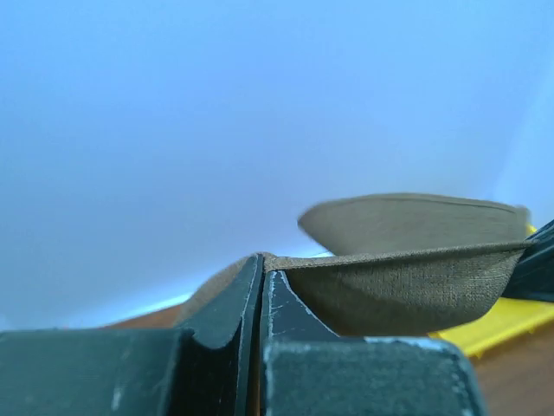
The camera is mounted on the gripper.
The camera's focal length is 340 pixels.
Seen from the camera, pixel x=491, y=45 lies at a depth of 649 mm.
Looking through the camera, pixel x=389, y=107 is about 658 mm away.
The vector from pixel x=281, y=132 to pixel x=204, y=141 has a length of 139 mm.
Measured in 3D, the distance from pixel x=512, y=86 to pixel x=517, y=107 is 66 mm.
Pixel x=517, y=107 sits 771 mm from the camera.
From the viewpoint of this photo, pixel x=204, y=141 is 576 mm away.
